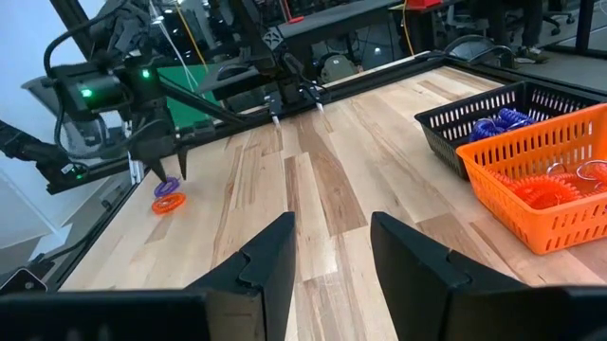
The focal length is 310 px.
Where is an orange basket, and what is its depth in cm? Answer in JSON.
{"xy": [565, 140], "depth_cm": 30.4}
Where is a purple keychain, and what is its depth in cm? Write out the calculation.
Position in the image: (165, 188)
Edges: (156, 196), (176, 179)
Apparent span = sqrt((176 - 156)**2 + (196 - 179)**2) = 26 px
True span ~ 4.6 cm
Distance = focal length * true span / apparent span = 310 * 4.6 / 26 = 54.8 cm
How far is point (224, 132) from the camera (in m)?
0.733
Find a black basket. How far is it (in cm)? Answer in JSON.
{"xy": [536, 99], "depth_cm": 38.2}
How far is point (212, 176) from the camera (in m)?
0.561
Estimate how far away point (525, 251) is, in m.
0.248
